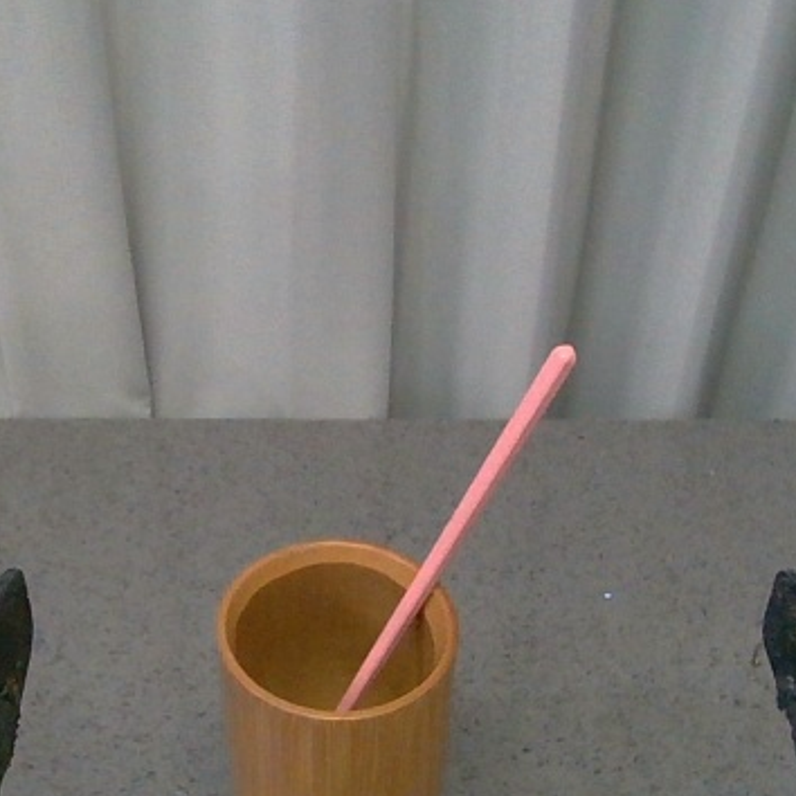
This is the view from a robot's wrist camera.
Which side of the jaws is the thin salmon-pink chopstick located at <558, 365> on in the picture, left or right?
1. right
2. left
1
If the thin salmon-pink chopstick located at <558, 365> were slid to the thick-walled orange-brown bamboo holder located at <338, 788>, which way would it move in the image, down or up?
1. up
2. down
2
Which side of the thin salmon-pink chopstick located at <558, 365> is the thick-walled orange-brown bamboo holder located at <338, 788> on in the image, left or right?
1. left
2. right
1
Would the fingertips overshoot the thin salmon-pink chopstick located at <558, 365> if the gripper advanced 8 centimeters?
1. Yes
2. No
2
